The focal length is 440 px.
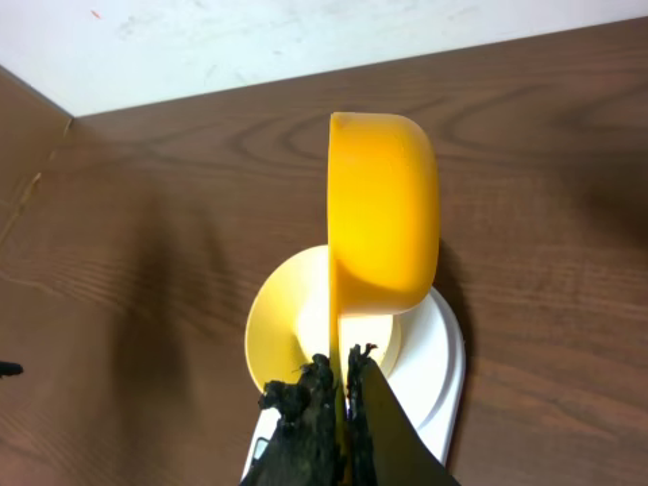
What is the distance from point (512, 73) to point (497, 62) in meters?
0.023

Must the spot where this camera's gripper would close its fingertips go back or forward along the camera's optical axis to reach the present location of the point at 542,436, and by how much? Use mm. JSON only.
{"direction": "forward", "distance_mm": 186}

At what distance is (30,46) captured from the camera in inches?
27.64

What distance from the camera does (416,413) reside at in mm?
292

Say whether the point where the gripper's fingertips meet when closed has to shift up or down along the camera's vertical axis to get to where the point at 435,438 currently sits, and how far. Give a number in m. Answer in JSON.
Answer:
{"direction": "down", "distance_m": 0.096}

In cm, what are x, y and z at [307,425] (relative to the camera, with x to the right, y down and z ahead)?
(-0.3, 3.1, 7.3)

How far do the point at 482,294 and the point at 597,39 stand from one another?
257 mm

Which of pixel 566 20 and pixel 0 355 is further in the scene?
pixel 0 355

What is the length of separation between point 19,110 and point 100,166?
0.761 ft

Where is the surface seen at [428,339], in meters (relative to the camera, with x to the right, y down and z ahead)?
(0.073, 0.067, 0.305)

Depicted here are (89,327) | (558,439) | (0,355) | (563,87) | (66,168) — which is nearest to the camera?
(558,439)

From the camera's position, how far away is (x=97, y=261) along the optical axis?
2.044 feet

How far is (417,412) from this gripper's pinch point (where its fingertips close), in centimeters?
22.1

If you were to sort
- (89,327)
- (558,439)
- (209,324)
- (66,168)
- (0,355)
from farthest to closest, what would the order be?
(66,168) → (0,355) → (89,327) → (209,324) → (558,439)

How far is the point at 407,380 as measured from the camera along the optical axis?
301 millimetres

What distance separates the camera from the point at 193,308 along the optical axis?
0.488 metres

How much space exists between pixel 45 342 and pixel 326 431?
2.169 ft

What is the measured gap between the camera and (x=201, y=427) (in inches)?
16.35

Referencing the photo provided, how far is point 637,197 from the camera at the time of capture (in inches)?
12.33

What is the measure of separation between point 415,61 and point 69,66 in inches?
22.88

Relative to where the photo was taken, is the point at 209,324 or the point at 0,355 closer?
the point at 209,324

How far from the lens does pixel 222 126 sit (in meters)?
0.616

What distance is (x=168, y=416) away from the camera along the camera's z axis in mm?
441

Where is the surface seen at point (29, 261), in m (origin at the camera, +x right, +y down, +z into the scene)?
(-0.487, 0.030, 0.724)

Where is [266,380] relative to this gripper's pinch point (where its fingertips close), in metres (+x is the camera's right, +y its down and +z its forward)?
(-0.042, 0.063, 0.218)

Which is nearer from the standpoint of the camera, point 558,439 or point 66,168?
point 558,439

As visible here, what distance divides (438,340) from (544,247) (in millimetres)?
113
